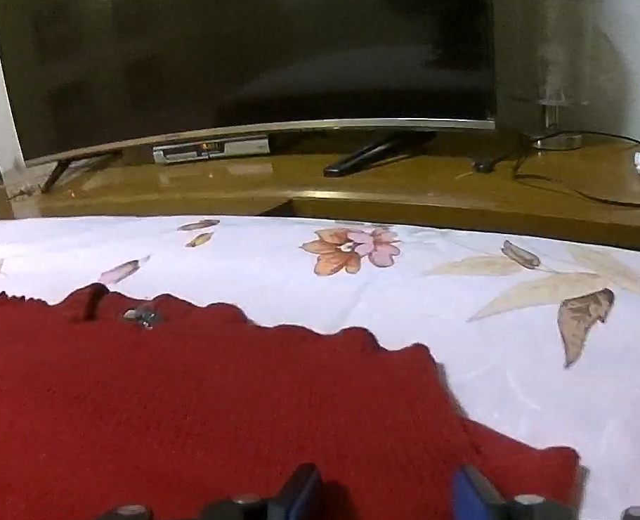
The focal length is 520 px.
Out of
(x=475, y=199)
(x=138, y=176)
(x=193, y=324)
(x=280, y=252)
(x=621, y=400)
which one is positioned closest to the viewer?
(x=621, y=400)

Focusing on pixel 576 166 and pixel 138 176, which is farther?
pixel 138 176

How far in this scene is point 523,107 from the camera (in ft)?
2.638

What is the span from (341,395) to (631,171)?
69.1 centimetres

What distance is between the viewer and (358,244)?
33.8 cm

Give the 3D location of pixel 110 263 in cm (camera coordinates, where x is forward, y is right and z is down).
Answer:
(38.6, -16.3, -0.3)

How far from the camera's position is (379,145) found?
0.813 meters

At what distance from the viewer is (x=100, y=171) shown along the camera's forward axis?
1.154 metres

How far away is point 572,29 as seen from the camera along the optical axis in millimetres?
716

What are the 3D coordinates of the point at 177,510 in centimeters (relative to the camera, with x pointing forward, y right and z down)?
(13.9, -4.5, 7.2)

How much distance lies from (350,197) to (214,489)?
573mm

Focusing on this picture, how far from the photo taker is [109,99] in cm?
103.4

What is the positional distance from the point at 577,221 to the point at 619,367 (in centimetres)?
41.1

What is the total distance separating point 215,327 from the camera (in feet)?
0.819

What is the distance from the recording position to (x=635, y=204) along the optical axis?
1.892 ft

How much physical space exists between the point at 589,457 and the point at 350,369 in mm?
98

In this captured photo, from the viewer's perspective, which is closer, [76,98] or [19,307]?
[19,307]
